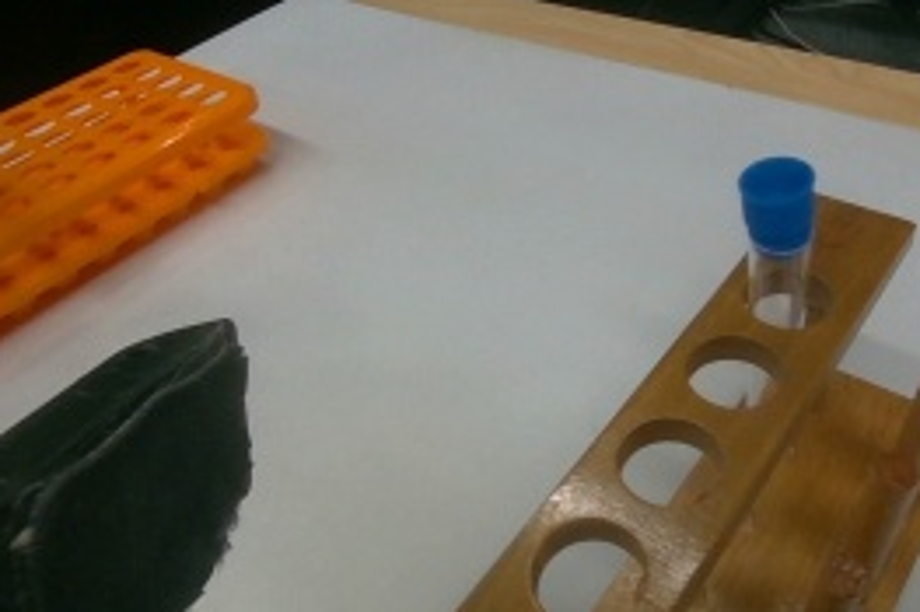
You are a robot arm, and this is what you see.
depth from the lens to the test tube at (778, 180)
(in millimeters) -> 165 mm
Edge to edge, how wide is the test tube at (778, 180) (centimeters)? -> 1.2 cm
